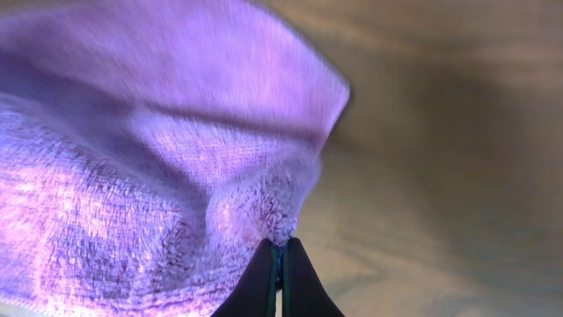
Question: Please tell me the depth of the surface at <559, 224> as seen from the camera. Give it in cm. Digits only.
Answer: 23.0

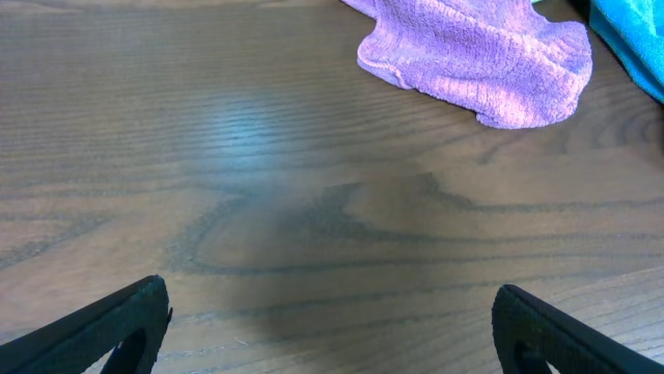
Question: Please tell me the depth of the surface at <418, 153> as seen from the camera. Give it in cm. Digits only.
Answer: 25.3

